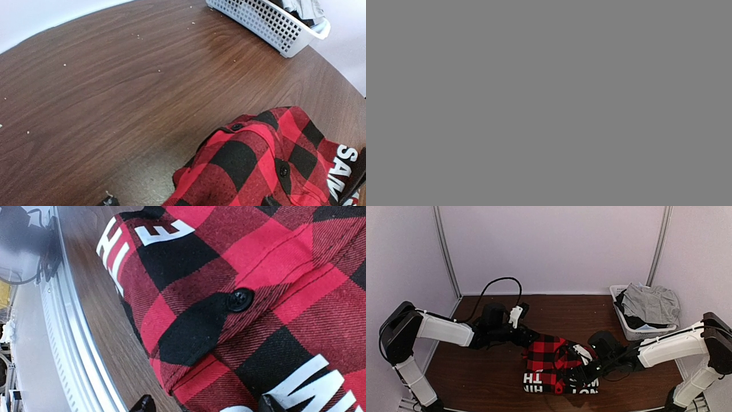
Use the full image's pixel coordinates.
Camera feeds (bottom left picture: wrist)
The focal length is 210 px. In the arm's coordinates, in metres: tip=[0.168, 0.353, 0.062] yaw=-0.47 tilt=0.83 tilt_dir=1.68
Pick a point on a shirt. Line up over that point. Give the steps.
Shirt: pixel (268, 258)
Where the gripper would land: (206, 407)
Gap right in the picture: about 0.034 m
Gap up in the picture: about 0.069 m
Picture right, in the arm's axes = (cos(yaw), sin(yaw)) = (cos(-0.47), sin(-0.47)) = (0.892, -0.453)
Picture up, in the arm's axes = (-sin(yaw), cos(yaw)) = (0.453, 0.892)
Move = gap right * picture right + gap up * picture up = 0.034 * (0.892, -0.453) + 0.069 * (0.453, 0.892) = (0.062, 0.046) m
Target = tip + move = (0.168, 0.353) + (0.062, 0.046) = (0.230, 0.399) m
Length of the move = sqrt(0.062^2 + 0.046^2) = 0.077 m
Already lined up (within 0.02 m)? 0.077 >= 0.02, so no
